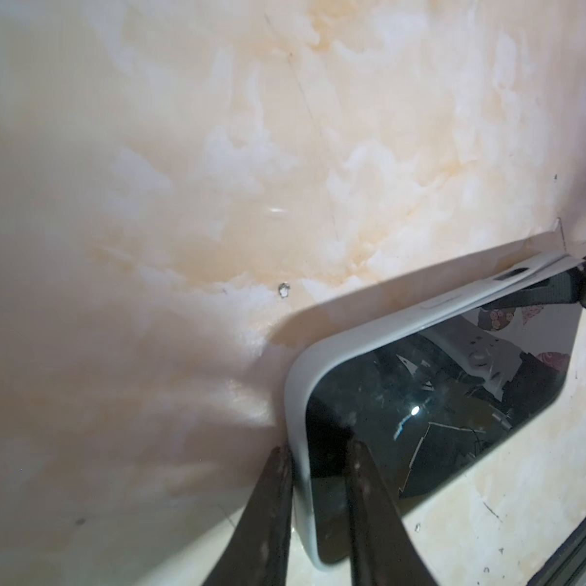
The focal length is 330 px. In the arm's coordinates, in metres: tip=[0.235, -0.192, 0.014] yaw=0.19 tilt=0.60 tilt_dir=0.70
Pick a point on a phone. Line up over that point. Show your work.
Phone: pixel (426, 383)
Going straight down, the gripper lands at: (314, 469)
Error right in the picture ~ 0.039 m
Error up in the picture ~ 0.017 m
Picture right, in the arm's axes = (cos(yaw), sin(yaw)) = (cos(0.19), sin(0.19)) = (0.982, 0.189)
Picture up, in the arm's axes = (-sin(yaw), cos(yaw)) = (-0.189, 0.982)
Move = error right * picture right + error up * picture up = 0.039 * (0.982, 0.189) + 0.017 * (-0.189, 0.982) = (0.035, 0.024) m
New position = tip + move = (0.235, -0.192) + (0.035, 0.024) = (0.270, -0.168) m
Length of the move = sqrt(0.035**2 + 0.024**2) = 0.042 m
Lined up before moving (within 0.02 m)? 0.042 >= 0.02, so no
